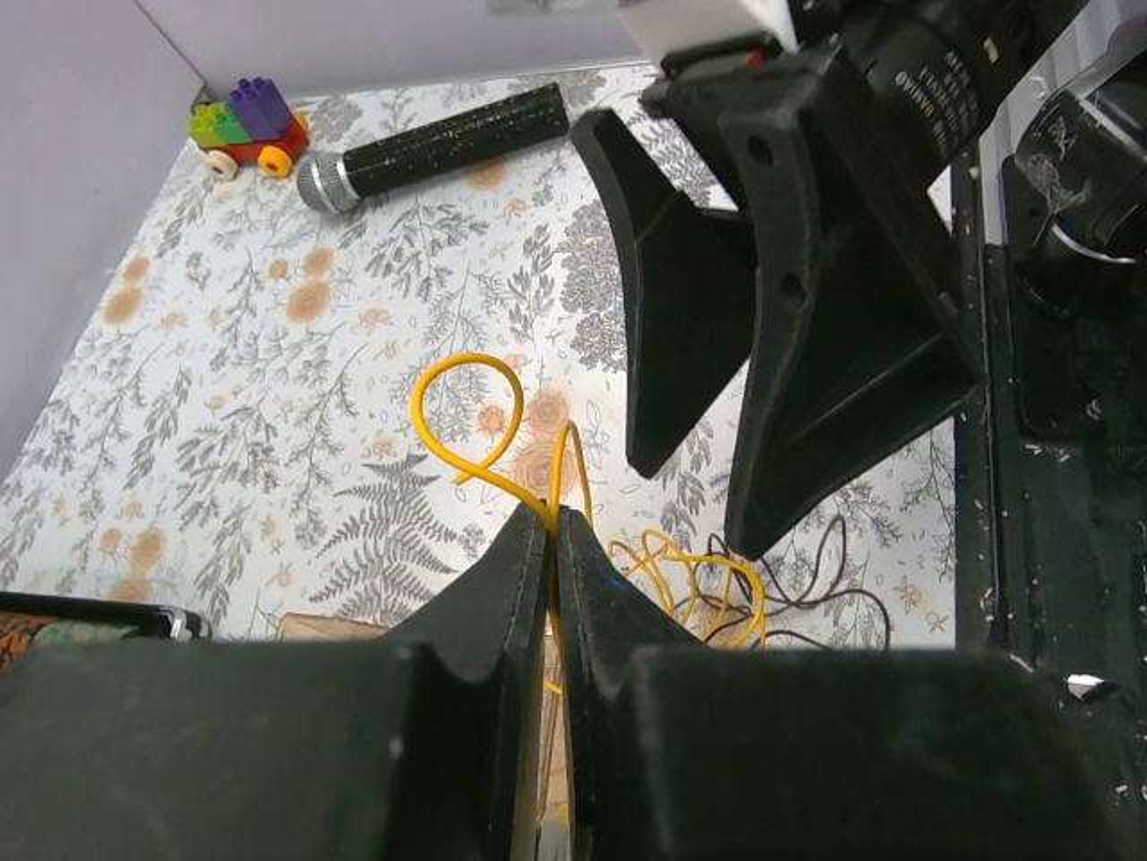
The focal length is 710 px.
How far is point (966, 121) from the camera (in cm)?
18.7
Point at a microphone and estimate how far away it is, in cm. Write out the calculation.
Pixel: (332, 180)
Endpoints: (298, 191), (565, 114)
Size in the image = sqrt((565 - 298)**2 + (191 - 114)**2) = 278 px
True size ~ 22.6 cm
Depth = focal length * true size / size in the image = 710 * 22.6 / 278 = 57.7 cm
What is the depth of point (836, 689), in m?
0.033
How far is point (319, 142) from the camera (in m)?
0.658
